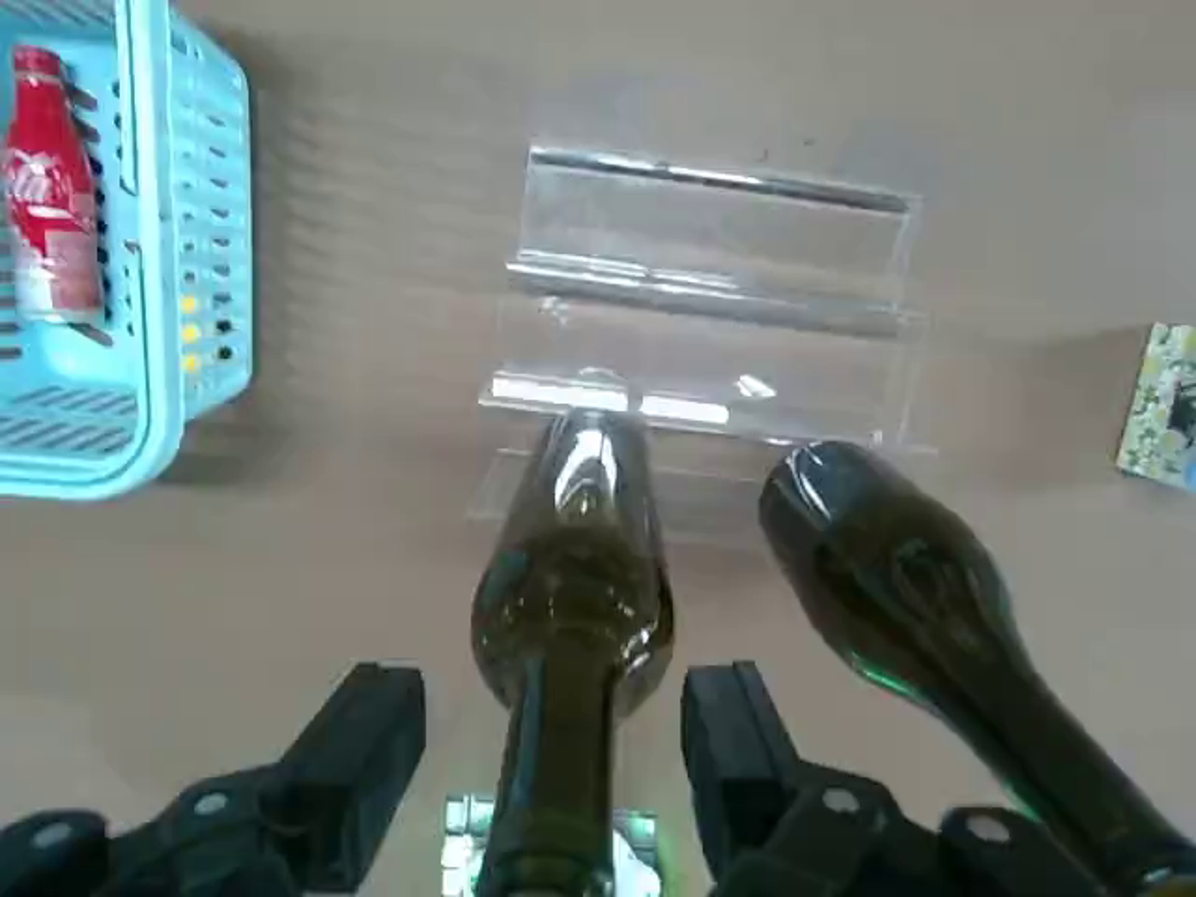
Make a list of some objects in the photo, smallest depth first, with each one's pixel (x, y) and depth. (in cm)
1. dark glass bottle: [572, 612], 22.7 cm
2. dark glass bottle: [890, 578], 29.8 cm
3. light blue plastic basket: [163, 111], 37.6 cm
4. red bottle: [49, 185], 50.1 cm

